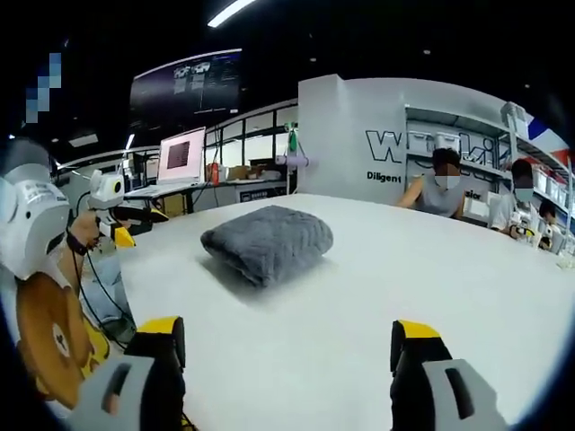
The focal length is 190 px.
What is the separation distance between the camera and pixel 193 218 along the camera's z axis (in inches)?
27.50

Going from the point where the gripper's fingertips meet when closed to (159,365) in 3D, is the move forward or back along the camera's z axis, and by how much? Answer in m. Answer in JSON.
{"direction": "back", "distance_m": 0.078}

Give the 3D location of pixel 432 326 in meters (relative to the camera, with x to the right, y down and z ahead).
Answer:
(0.191, 0.129, 0.175)

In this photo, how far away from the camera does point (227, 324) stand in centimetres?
20.7

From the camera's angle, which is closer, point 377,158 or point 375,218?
point 375,218

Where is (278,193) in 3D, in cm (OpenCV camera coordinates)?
(-18.6, -60.8, 310.3)

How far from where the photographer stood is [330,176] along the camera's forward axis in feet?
9.689

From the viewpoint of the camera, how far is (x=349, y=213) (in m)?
0.794

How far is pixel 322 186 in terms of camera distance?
3052mm

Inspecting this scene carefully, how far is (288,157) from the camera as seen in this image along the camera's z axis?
2.569 metres

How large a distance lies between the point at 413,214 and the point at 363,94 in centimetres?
272.6

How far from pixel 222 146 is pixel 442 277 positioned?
611.8cm

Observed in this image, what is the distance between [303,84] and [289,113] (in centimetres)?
110.4

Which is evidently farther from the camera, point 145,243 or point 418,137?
point 418,137

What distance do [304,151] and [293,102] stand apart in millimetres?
1615

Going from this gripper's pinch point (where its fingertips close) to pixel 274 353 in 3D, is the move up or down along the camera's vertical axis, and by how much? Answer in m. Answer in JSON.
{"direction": "down", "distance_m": 0.076}

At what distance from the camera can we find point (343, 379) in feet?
0.438

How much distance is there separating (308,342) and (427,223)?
76.3cm

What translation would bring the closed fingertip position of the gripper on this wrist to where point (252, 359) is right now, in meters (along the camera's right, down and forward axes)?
(-0.050, 0.079, 0.032)

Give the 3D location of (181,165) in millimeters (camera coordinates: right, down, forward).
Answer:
(-504, -300, 740)

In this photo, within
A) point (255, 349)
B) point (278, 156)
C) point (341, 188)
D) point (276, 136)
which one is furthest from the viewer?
point (276, 136)

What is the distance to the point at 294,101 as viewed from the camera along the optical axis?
352.5 centimetres

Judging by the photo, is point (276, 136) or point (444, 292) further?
point (276, 136)

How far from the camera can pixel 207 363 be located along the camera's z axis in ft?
0.482

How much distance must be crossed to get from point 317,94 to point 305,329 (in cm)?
344.4

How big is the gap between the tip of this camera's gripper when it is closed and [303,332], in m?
0.098

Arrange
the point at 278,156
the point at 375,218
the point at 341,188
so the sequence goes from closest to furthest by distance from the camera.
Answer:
the point at 375,218, the point at 278,156, the point at 341,188
